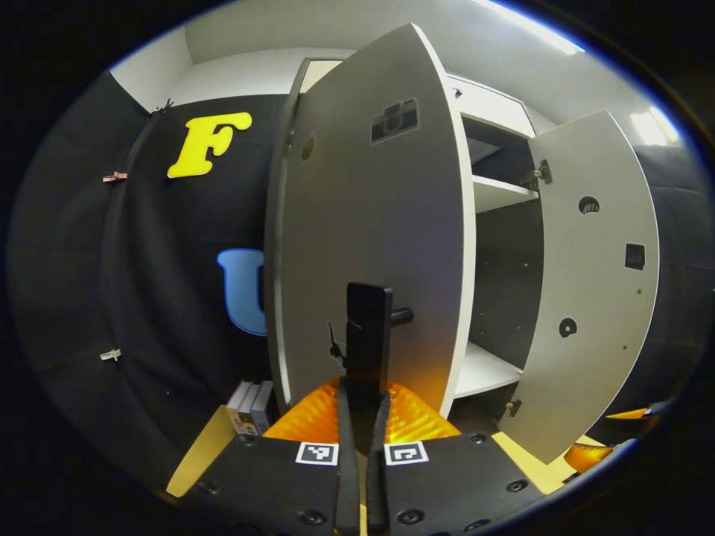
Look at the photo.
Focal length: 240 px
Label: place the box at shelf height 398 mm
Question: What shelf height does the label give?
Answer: The label gives a shelf height of 398 mm.

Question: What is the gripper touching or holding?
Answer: A black upright bar

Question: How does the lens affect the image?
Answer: Strong fisheye distortion with dark edges

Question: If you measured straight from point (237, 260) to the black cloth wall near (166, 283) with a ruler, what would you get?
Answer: Approximately 25.5 cm.

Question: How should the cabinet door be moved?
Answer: Swing it gently on its hinges

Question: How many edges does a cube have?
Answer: A cube has 12 edges.

